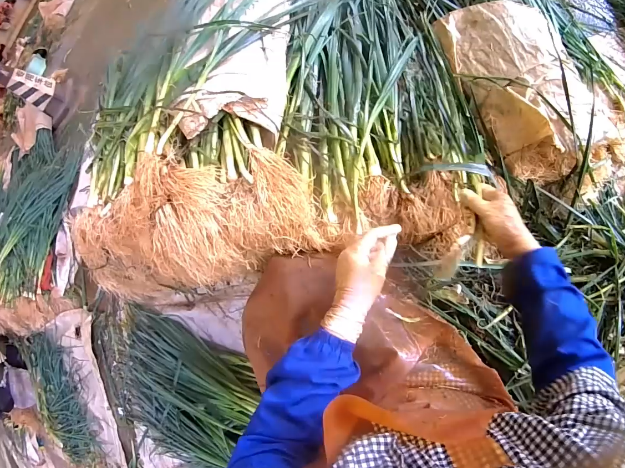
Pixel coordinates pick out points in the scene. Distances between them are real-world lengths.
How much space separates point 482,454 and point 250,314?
0.52 meters

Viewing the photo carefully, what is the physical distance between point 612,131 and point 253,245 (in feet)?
2.58

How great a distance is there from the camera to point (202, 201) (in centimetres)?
49.4

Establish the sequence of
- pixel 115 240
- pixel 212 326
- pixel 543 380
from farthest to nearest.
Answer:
pixel 212 326, pixel 115 240, pixel 543 380

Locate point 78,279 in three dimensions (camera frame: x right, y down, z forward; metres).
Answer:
(-1.189, 0.216, 1.404)

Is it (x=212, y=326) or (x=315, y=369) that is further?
(x=212, y=326)

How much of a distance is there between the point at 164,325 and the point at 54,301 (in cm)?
90.7

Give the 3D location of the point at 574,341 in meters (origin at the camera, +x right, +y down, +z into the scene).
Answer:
(0.335, 0.141, 0.329)

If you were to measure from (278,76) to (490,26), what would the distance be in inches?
19.43

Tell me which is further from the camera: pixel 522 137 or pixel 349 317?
pixel 522 137

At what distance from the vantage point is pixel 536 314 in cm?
38.0

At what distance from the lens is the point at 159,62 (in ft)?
1.72

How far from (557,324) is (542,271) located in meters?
0.08

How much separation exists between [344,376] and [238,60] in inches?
20.34

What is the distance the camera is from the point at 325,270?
54.3cm

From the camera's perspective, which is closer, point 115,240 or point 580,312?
point 580,312

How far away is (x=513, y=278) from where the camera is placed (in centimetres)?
43.0

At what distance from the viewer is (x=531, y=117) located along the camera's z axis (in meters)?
0.53

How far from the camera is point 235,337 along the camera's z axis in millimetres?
954

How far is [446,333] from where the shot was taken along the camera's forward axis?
21.02 inches

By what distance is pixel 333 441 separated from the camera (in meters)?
0.29

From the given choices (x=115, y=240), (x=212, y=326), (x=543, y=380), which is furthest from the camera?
(x=212, y=326)

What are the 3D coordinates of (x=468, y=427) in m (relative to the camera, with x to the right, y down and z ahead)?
(0.148, 0.193, 0.270)
